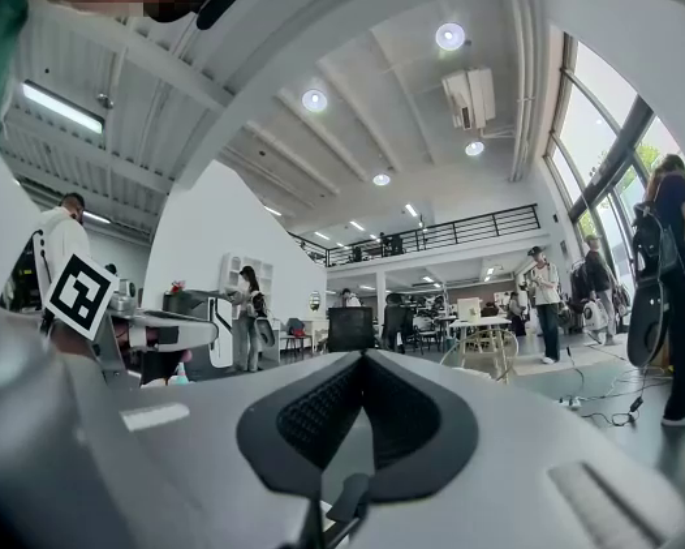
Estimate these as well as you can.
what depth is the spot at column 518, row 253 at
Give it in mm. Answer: About 4239 millimetres.
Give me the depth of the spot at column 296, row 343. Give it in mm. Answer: About 4165 millimetres.
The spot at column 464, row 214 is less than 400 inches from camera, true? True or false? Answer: True.
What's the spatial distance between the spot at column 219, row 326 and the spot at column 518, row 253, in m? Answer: About 6.731 metres.
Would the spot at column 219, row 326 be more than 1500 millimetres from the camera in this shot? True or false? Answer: True.
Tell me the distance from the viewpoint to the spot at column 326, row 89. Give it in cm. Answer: About 349.2 centimetres.
